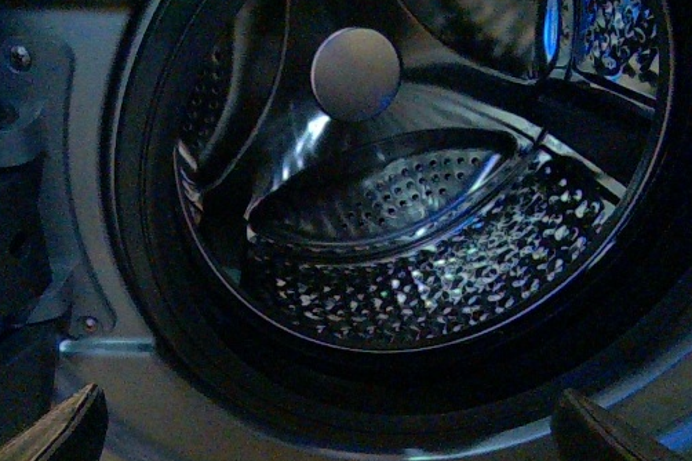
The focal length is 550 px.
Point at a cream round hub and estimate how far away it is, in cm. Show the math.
Pixel: (356, 73)
Edges: (355, 28), (355, 120)
Apparent span = 120 - 28 = 92 px
True span ~ 10.8 cm
Depth = focal length * true span / apparent span = 550 * 10.8 / 92 = 64.6 cm
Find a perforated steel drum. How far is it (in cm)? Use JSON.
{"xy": [426, 225], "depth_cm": 74.6}
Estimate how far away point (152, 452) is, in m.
0.374
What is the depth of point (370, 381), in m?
0.441
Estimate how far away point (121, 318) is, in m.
0.324
